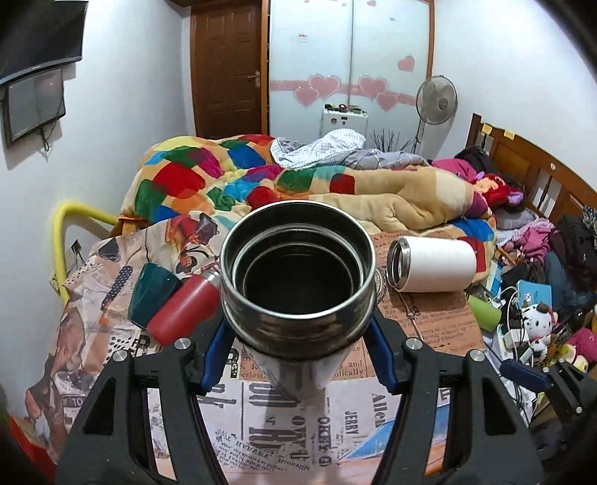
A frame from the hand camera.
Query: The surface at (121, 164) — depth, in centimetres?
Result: Its depth is about 124.3cm.
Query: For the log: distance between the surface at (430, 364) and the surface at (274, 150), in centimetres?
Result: ~102.4cm
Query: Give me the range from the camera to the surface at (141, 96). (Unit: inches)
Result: Depth: 51.2in.
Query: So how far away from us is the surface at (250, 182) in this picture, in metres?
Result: Looks like 0.764m.
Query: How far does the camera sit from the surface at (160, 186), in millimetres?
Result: 600mm.
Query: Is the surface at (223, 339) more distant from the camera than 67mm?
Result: yes
